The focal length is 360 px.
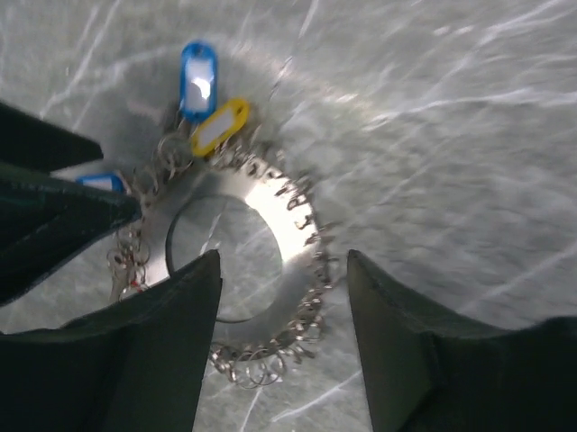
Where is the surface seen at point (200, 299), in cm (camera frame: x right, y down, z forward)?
(-3.1, 2.8, 11.6)

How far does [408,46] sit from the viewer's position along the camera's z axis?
0.184 metres

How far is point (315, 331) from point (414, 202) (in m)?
0.099

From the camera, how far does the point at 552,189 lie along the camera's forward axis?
0.172m

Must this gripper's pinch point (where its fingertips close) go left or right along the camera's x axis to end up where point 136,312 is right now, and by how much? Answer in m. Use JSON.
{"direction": "left", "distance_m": 0.032}

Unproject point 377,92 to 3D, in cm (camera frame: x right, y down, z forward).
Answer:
(4.4, -6.6, 19.2)

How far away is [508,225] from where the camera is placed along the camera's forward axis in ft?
0.591

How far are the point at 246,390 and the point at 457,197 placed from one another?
0.186 meters

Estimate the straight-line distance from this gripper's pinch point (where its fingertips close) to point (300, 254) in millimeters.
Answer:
69

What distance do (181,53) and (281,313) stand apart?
17.9 cm

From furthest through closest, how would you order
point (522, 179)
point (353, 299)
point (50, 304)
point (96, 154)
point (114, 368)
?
point (50, 304), point (96, 154), point (522, 179), point (353, 299), point (114, 368)

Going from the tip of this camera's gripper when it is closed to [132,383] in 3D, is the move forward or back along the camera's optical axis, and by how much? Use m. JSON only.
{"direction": "back", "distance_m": 0.080}

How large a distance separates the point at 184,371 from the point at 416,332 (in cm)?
6.8

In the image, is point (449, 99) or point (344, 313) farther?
point (344, 313)

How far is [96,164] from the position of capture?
25.9cm

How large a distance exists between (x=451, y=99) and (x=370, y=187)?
0.200 feet

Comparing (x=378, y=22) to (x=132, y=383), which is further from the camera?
(x=378, y=22)

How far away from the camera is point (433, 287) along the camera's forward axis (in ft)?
0.642

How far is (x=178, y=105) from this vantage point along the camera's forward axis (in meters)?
0.231

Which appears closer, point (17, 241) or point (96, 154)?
point (17, 241)

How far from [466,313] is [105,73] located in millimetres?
278

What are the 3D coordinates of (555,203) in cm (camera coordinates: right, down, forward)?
(12.8, -0.5, 17.2)

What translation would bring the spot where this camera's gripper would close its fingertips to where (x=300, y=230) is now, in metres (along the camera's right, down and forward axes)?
(0.009, -0.008, 0.066)

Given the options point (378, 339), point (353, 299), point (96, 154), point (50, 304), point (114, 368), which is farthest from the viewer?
point (50, 304)

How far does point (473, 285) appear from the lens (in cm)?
18.9

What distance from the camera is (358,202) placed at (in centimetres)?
20.3

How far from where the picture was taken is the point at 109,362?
0.201 ft
